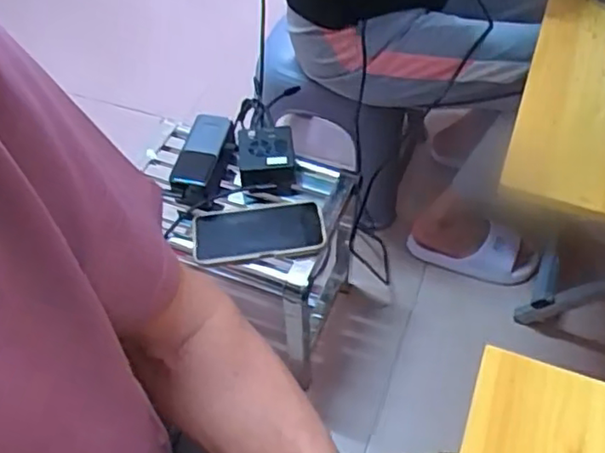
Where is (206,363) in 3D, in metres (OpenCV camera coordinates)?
(-0.060, 0.085, 0.392)

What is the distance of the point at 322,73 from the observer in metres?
0.88

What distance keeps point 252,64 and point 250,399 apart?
1240mm

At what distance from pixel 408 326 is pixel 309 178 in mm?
344

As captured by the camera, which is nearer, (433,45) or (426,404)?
(433,45)

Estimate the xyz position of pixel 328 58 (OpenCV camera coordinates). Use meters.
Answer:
(0.035, -0.226, 0.840)

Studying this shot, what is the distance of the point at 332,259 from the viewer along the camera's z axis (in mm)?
1034

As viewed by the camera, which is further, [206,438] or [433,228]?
[433,228]

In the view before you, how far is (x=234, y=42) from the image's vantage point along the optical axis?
1507 millimetres

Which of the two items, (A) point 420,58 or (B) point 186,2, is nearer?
(A) point 420,58

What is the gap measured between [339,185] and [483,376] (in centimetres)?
38.3

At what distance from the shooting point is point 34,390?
11.12 inches

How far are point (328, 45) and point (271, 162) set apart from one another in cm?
17.8

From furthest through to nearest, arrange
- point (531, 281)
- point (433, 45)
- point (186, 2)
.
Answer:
point (186, 2)
point (531, 281)
point (433, 45)

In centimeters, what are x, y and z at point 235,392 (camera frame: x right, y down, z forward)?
(-4.2, 10.4, 39.3)

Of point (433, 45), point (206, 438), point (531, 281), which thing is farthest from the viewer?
point (531, 281)

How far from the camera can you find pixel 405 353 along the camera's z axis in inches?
39.44

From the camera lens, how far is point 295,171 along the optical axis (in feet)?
2.68

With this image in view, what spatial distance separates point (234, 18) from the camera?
1.47 metres

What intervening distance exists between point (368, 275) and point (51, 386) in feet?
2.62

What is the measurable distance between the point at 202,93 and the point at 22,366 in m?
1.39

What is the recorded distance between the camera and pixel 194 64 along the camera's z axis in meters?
1.57

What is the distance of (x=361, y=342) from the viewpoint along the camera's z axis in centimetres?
101.6
